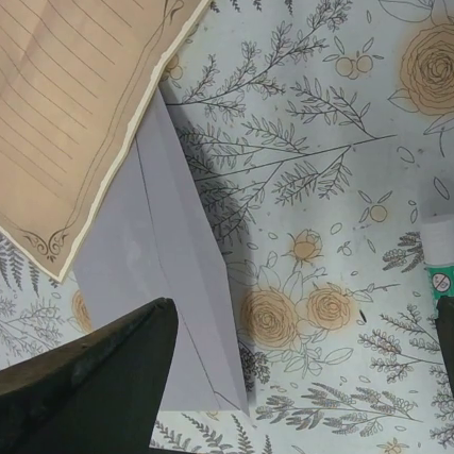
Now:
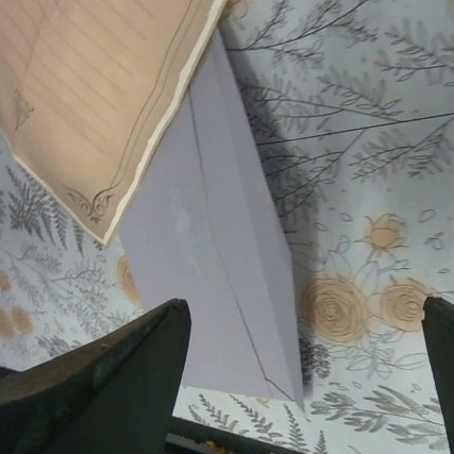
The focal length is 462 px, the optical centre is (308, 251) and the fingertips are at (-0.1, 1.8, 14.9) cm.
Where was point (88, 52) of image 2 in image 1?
[47, 110]
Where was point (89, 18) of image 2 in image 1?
[49, 83]
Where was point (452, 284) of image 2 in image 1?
[362, 284]
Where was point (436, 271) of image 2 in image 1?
[348, 274]
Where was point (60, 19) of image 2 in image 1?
[21, 84]
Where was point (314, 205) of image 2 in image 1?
[245, 228]
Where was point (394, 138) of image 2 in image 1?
[305, 168]
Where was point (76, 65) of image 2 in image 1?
[35, 122]
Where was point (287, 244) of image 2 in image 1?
[225, 263]
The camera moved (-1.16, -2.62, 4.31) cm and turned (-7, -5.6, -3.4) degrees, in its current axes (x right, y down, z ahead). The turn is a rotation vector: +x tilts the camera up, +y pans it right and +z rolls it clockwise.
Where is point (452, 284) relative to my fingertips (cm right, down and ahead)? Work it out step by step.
Same point in image 1: (362, 284)
Lens distortion: small
With the camera's turn undone = (362, 284) rotated by (7, 5.6, 3.4) degrees = (408, 232)
Parallax in y = 232 - 284 = -52 px
Pixels from centre = 232 - 251 = -19 px
Depth = (focal length * move down - pixels from centre * move ahead) / parallax = (462 * (-2.62) - (-19) * 4.31) / (-52) = (-1210.44 - (-81.89)) / (-52) = -1128.55 / (-52) = 21.7 cm
Right of the camera = (x - centre x) * depth / focal length = (452 - 308) * 21.7 / 462 = 6.8 cm
Down from the camera = (y - centre y) * depth / focal length = (284 - 251) * 21.7 / 462 = 1.6 cm
Offset = (right, down, depth) - fingertips = (6.8, 1.6, 21.7) - (-0.1, 1.8, 14.9) = (6.9, -0.2, 6.8) cm
If I closed now, would that point be between the fingertips? no
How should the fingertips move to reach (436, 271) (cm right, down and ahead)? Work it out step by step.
Same point in image 1: (348, 274)
Lens distortion: small
With the camera's turn undone = (348, 274) rotated by (7, 5.6, 3.4) degrees = (394, 221)
Parallax in y = 221 - 271 = -50 px
Pixels from centre = 221 - 251 = -30 px
Depth = (focal length * move down - pixels from centre * move ahead) / parallax = (462 * (-2.62) - (-30) * 4.31) / (-50) = (-1210.44 - (-129.3)) / (-50) = -1081.14 / (-50) = 21.6 cm
Right of the camera = (x - centre x) * depth / focal length = (436 - 308) * 21.6 / 462 = 6.0 cm
Down from the camera = (y - centre y) * depth / focal length = (271 - 251) * 21.6 / 462 = 0.9 cm
Offset = (right, down, depth) - fingertips = (6.0, 0.9, 21.6) - (-0.1, 1.8, 14.9) = (6.1, -0.9, 6.7) cm
If I closed now, would that point be between the fingertips? no
